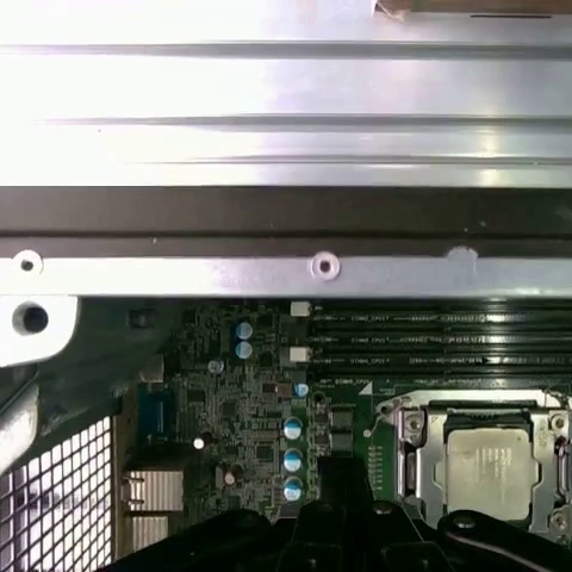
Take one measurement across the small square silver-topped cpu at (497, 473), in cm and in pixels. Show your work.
True span ≈ 4.4 cm
Edges: (446, 473), (538, 473)
Span in pixels = 538 - 446 = 92 px
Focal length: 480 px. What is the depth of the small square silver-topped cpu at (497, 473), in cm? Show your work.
Depth = focal length × true span / span in pixels = 480 × 4.4 / 92 = 23.0 cm
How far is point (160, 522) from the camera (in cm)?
19.8
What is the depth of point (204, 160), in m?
0.258
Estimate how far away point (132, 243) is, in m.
0.078
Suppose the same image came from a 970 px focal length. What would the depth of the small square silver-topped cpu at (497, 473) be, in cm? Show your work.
Depth = focal length × true span / span in pixels = 970 × 4.4 / 92 = 46.4 cm
